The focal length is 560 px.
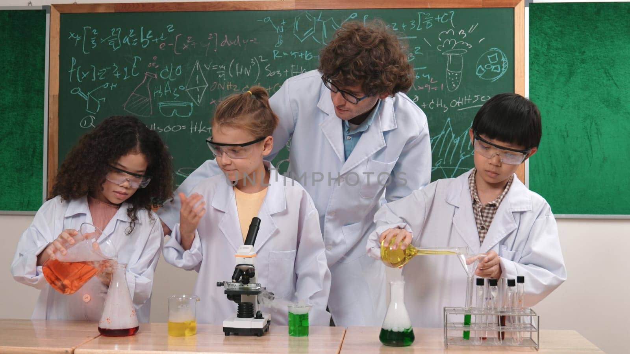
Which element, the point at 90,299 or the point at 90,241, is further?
the point at 90,299

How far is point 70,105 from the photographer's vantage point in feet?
11.7

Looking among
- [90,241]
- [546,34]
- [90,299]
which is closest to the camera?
[90,241]

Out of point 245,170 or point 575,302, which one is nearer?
point 245,170

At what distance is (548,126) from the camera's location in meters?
3.34

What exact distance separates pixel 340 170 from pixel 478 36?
4.93ft

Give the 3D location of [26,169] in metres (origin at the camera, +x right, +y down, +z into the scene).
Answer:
(-1.87, -0.05, 3.63)

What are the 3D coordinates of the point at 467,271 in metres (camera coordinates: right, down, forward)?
(0.50, 0.31, 1.83)

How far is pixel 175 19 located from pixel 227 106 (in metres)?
1.62

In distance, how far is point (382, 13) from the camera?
3.38 meters

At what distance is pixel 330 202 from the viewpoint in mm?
2455

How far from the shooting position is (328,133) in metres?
2.42

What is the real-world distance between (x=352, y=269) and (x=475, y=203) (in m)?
0.68

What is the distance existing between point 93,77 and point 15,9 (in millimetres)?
690

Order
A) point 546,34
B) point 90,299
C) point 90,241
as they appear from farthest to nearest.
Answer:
point 546,34, point 90,299, point 90,241

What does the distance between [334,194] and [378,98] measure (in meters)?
0.46

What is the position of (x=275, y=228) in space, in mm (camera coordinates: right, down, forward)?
(-151, 197, 2156)

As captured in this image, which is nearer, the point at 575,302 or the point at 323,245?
the point at 323,245

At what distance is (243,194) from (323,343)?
0.78 metres

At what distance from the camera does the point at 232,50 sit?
3.49 metres

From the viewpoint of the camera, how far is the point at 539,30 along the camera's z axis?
10.9ft

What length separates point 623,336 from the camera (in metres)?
3.41

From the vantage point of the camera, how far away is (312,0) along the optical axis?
343cm
